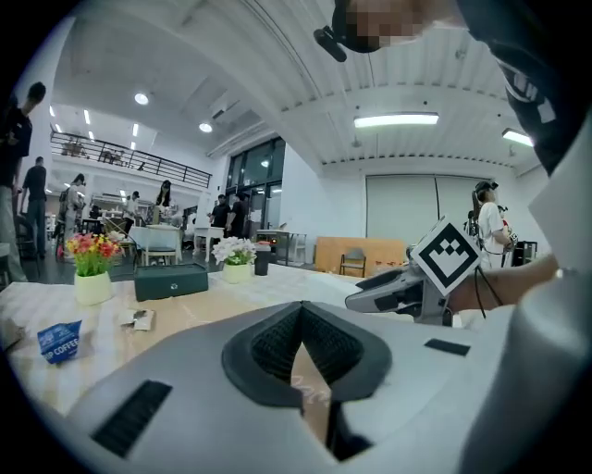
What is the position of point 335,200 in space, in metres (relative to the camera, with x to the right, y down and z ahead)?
(0.927, -0.773, 3.379)

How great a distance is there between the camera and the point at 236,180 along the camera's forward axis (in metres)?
5.542

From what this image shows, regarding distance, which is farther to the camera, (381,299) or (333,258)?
(333,258)

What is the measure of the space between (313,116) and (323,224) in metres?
2.360

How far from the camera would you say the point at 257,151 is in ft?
17.369

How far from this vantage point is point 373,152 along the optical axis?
8.629 feet

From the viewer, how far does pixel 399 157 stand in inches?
102.82

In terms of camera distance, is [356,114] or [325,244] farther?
[325,244]

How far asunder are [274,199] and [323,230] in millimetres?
2171

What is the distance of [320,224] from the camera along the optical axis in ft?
11.498

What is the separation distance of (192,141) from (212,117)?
6.761ft

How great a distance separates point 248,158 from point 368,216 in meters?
5.324

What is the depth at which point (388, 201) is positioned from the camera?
2939mm

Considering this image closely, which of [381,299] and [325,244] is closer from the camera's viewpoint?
[381,299]

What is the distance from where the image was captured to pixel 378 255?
2.741m

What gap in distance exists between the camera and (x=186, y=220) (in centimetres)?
543.9

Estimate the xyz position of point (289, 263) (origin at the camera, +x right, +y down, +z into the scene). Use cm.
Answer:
(-21.3, 75.6, 323.7)

